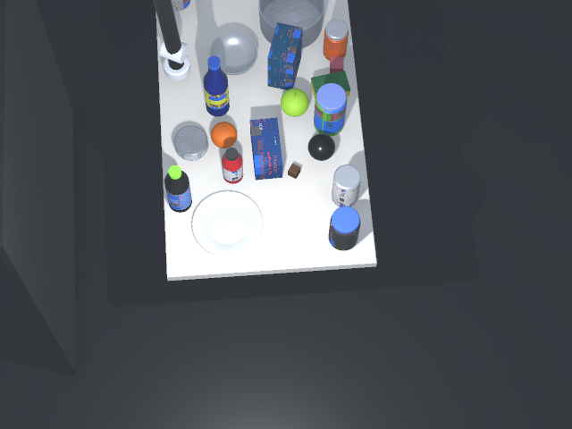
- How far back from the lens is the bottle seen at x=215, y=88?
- Roughly 296 centimetres
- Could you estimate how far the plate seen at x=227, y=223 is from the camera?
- Roughly 298 centimetres
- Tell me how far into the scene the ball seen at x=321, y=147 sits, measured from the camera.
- Roughly 299 centimetres
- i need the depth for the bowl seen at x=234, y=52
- Roughly 316 centimetres
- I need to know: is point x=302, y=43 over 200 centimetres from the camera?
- Yes
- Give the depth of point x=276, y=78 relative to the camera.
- Roughly 308 centimetres
